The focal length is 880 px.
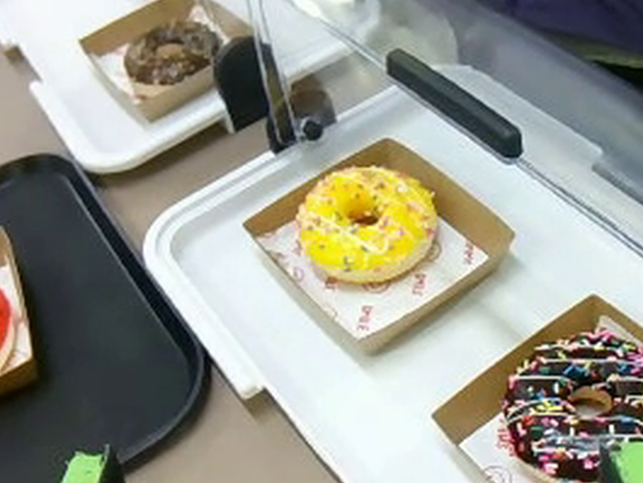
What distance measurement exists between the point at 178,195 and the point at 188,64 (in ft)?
0.472

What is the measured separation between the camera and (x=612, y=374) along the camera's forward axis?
1.506ft

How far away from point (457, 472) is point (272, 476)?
109 millimetres

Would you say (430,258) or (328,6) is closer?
(328,6)

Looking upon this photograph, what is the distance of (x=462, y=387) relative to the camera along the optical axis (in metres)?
0.520

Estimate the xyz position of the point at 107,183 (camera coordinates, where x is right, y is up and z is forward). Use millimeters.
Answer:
(-180, 47, 723)

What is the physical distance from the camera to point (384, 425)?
0.513 meters

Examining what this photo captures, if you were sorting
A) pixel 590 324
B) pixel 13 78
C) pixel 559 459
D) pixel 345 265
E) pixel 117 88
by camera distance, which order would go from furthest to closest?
1. pixel 13 78
2. pixel 117 88
3. pixel 345 265
4. pixel 590 324
5. pixel 559 459

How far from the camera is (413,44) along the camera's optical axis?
47.7cm

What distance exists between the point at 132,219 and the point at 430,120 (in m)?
0.250

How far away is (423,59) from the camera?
18.26 inches

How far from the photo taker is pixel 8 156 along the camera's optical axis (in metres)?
0.778

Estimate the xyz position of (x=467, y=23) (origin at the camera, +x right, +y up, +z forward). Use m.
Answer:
(0.083, 0.125, 0.489)

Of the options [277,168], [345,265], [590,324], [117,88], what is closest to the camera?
[590,324]

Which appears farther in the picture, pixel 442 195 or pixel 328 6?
pixel 442 195

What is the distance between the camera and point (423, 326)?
557 mm

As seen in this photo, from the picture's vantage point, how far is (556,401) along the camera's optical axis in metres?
0.457

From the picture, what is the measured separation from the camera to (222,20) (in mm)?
820

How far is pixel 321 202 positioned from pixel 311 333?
92 millimetres

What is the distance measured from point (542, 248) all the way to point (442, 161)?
116 mm

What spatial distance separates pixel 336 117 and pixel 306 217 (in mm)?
104

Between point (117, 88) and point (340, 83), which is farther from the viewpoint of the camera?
point (117, 88)

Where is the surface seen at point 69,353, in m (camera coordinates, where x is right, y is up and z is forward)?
(-0.180, -0.080, 0.605)
